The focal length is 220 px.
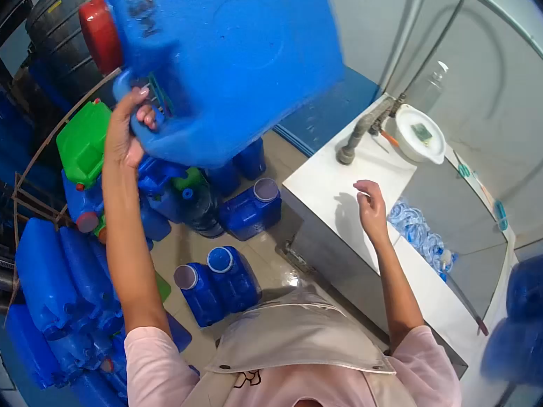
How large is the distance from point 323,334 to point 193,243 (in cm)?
121.3

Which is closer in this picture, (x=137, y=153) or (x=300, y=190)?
(x=137, y=153)

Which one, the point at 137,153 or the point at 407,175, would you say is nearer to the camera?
the point at 137,153

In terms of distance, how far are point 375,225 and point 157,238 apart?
51.06 inches

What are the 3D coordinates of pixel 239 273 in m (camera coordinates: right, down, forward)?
(-0.146, 0.323, 0.951)

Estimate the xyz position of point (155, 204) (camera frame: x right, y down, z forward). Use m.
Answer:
(-0.633, 0.005, 1.058)

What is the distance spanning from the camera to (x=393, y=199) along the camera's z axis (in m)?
0.553

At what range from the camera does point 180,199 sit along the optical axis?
1041 millimetres

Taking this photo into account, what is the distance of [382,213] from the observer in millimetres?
382

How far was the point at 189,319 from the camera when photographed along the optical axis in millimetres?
1153

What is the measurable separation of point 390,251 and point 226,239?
1153mm

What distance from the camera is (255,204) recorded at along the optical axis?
1.051 metres

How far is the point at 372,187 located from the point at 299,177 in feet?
0.686

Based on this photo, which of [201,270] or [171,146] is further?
[201,270]

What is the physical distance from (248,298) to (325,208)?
0.613m

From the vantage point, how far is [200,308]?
85.0 centimetres

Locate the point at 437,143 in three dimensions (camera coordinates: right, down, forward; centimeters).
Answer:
(54.7, -20.1, 53.3)

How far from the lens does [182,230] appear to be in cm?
134.7

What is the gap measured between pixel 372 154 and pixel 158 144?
58.1cm

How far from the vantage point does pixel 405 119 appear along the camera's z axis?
55.5 centimetres

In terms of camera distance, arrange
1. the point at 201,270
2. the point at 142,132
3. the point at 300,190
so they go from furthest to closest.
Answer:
1. the point at 201,270
2. the point at 300,190
3. the point at 142,132

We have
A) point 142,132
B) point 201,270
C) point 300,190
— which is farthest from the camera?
point 201,270

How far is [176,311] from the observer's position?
1.155 metres
